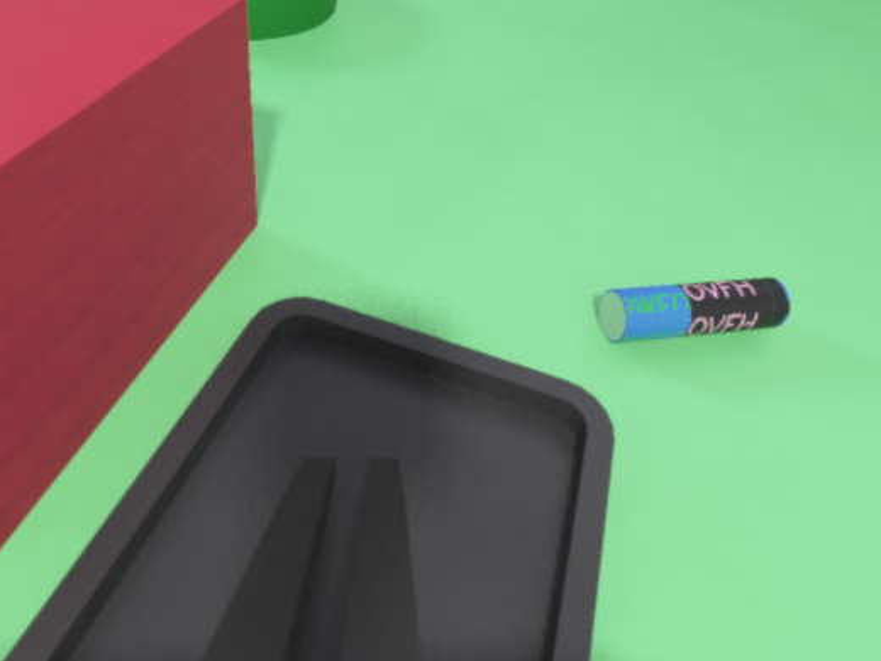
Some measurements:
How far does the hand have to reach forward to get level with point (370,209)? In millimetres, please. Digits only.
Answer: 84
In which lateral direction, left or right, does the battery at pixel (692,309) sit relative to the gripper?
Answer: right
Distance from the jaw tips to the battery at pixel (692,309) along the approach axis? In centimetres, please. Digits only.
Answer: 4.4
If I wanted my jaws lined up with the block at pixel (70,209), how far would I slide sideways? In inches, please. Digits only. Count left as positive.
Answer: +1.8
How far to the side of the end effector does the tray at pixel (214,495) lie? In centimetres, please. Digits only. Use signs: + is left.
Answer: +2.7
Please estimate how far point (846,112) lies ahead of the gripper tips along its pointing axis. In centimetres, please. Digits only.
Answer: 18.8
